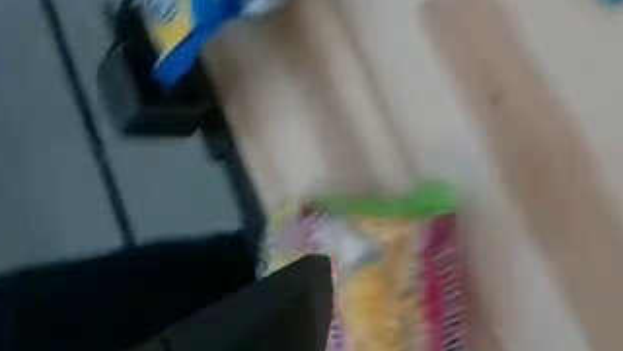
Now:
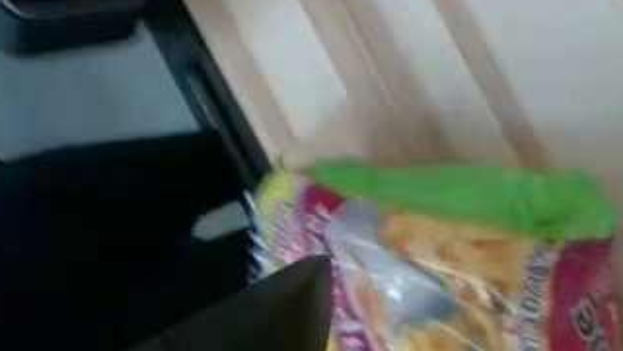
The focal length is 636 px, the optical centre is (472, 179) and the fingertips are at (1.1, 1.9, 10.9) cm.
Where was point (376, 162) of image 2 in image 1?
[343, 197]
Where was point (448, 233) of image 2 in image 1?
[378, 218]
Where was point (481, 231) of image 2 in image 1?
[395, 217]
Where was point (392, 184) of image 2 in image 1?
[352, 202]
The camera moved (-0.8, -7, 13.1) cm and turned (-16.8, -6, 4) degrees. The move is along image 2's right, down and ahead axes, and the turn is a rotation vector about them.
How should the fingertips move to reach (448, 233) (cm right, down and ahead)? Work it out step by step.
Same point in image 1: (378, 218)
Lens distortion: small
Corrected for the turn = (378, 218) rotated by (16.8, 6, -4) degrees = (441, 34)
Disparity in y = 34 - 233 = -199 px
Pixels from centre = 34 - 179 = -145 px
Depth = (focal length · move down - pixels from centre · move ahead) / disparity = (636 · (-7) - (-145) · 13.1) / (-199) = (-4452 - (-1899.5)) / (-199) = -2552.5 / (-199) = 12.8 cm
Right of the camera = (x - centre x) · depth / focal length = (448 - 472) · 12.8 / 636 = -0.5 cm
Down from the camera = (y - centre y) · depth / focal length = (233 - 179) · 12.8 / 636 = 1.1 cm
From the fingertips = (right, down, depth) - fingertips = (-0.5, 1.1, 12.8) - (1.1, 1.9, 10.9) = (-1.6, -0.8, 1.9) cm
Is that point where the fingertips would close? no
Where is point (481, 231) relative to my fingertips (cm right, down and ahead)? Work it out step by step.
Same point in image 1: (395, 217)
Lens distortion: small
Corrected for the turn = (395, 217) rotated by (16.8, 6, -4) degrees = (458, 31)
Disparity in y = 31 - 231 = -200 px
Pixels from centre = 31 - 179 = -148 px
Depth = (focal length · move down - pixels from centre · move ahead) / disparity = (636 · (-7) - (-148) · 13.1) / (-200) = (-4452 - (-1938.8)) / (-200) = -2513.2 / (-200) = 12.6 cm
Right of the camera = (x - centre x) · depth / focal length = (481 - 472) · 12.6 / 636 = 0.2 cm
Down from the camera = (y - centre y) · depth / focal length = (231 - 179) · 12.6 / 636 = 1.0 cm
From the fingertips = (right, down, depth) - fingertips = (0.2, 1.0, 12.6) - (1.1, 1.9, 10.9) = (-0.9, -0.9, 1.7) cm
Is that point where the fingertips would close? no
